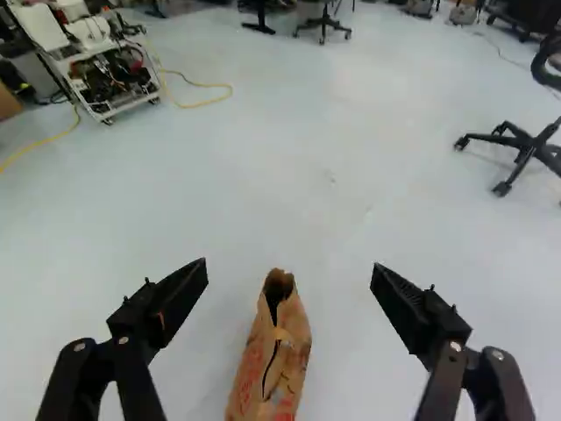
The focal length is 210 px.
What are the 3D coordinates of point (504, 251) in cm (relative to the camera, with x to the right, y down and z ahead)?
(95.1, 14.5, 89.7)

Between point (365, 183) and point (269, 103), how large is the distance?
1.017m

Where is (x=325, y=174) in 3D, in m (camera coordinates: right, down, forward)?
(0.204, -0.247, 1.155)

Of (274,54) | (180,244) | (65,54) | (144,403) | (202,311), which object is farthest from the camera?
(274,54)

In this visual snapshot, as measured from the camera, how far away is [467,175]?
3.827ft

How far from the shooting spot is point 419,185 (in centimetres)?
111.8

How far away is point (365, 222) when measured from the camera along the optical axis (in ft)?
3.187

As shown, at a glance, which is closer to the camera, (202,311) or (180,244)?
(202,311)

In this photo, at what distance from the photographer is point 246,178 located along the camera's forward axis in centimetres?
112.7

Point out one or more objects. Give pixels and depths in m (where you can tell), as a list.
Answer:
- yellow cable (197, 96)
- bag (274, 360): 0.382 m

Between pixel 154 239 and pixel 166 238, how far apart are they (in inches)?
1.93

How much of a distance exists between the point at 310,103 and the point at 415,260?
1352mm

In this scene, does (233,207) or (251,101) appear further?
(251,101)

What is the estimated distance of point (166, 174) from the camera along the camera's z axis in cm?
113.5

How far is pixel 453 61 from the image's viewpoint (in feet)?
7.219

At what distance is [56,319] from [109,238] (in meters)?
0.340

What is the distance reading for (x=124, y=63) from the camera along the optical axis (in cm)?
126.8

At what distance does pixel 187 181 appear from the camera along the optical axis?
111.0cm
